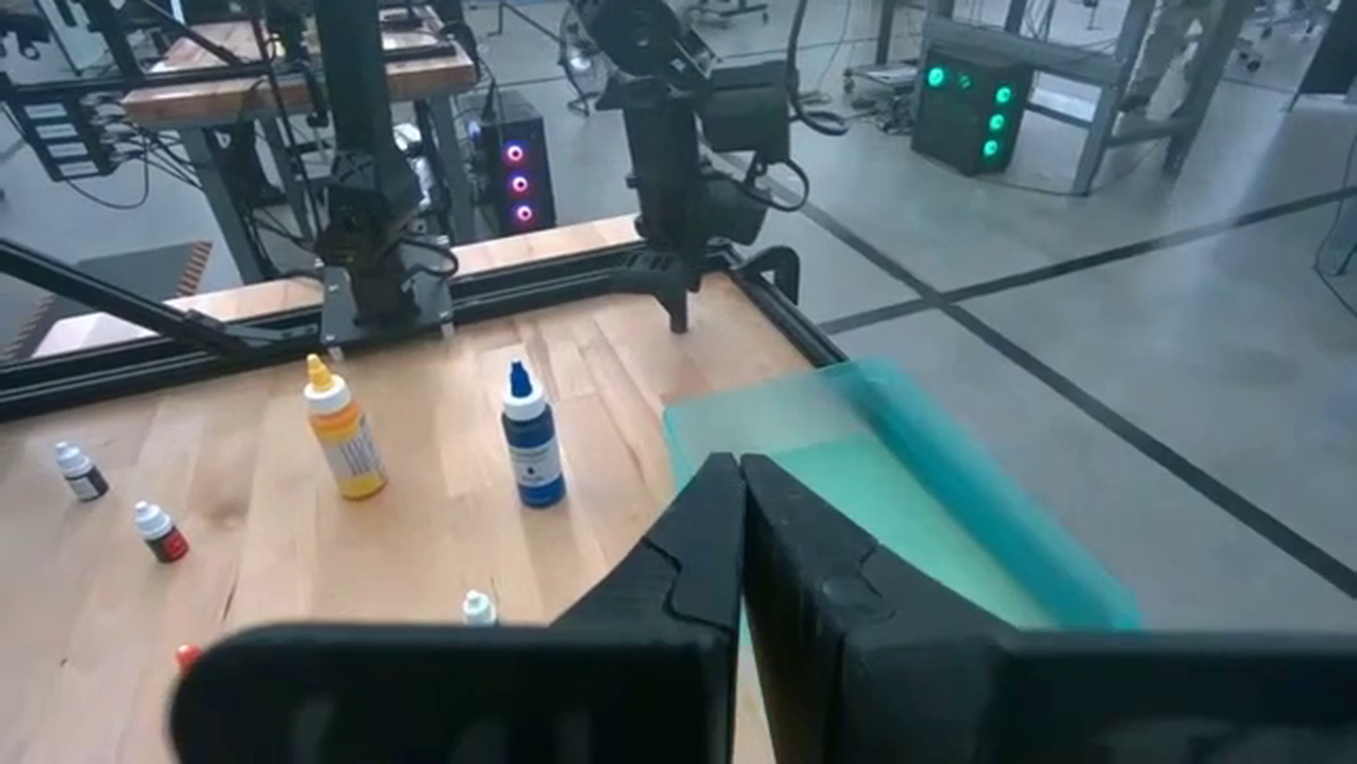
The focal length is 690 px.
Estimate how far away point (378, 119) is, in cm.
58.6
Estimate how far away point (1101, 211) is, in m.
3.047
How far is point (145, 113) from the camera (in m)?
1.583
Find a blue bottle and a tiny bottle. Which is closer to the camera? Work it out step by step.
Blue bottle: at (531, 425), depth ~ 46.4 cm
Tiny bottle: at (81, 476), depth ~ 51.1 cm
Depths: 46.4 < 51.1
Answer: blue bottle
